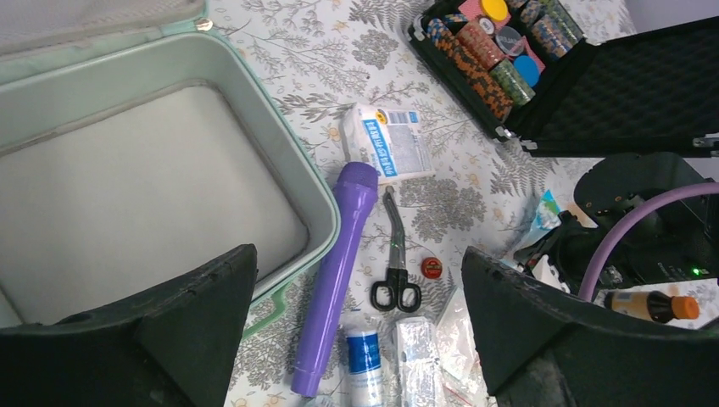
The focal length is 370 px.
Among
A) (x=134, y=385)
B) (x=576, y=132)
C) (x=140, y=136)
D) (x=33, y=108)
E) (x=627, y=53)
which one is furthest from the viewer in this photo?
(x=627, y=53)

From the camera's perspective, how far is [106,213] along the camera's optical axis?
31.7 centimetres

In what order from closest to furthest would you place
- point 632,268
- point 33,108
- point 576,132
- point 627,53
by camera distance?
point 33,108 → point 632,268 → point 576,132 → point 627,53

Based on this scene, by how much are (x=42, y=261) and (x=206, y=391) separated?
0.934ft

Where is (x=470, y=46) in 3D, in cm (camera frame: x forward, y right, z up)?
(50.4, 15.2, 22.4)

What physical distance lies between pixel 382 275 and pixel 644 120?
35.8cm

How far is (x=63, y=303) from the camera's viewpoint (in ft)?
0.953

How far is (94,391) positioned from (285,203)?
32.1 centimetres

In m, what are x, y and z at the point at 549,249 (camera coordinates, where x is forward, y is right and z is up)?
(0.355, 0.184, -0.041)

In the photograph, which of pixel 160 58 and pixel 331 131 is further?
pixel 331 131

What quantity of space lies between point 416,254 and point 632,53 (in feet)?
1.540

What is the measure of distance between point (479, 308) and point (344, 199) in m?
0.258

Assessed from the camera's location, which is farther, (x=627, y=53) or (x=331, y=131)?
(x=627, y=53)

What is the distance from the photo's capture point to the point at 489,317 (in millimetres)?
114

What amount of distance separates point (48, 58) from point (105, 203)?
0.395 feet

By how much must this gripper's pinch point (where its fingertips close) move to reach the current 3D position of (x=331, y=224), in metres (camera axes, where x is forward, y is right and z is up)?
(0.168, -0.023, 0.004)

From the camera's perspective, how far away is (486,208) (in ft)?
1.619

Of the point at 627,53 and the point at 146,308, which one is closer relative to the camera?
the point at 146,308

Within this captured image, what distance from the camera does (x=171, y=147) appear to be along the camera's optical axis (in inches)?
13.74

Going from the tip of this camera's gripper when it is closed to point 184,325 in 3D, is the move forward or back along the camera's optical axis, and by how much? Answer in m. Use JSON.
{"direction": "back", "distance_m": 0.060}

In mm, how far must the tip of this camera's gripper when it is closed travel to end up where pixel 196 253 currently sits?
243

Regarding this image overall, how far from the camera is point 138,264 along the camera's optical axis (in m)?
0.319

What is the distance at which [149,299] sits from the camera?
3.44 inches

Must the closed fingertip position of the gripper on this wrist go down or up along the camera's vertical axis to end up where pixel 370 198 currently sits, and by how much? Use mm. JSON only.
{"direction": "up", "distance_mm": 28}

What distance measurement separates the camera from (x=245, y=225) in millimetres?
360

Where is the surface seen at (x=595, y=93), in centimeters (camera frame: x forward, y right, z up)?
(52.0, 33.7, 16.4)

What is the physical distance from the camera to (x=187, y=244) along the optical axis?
337 millimetres
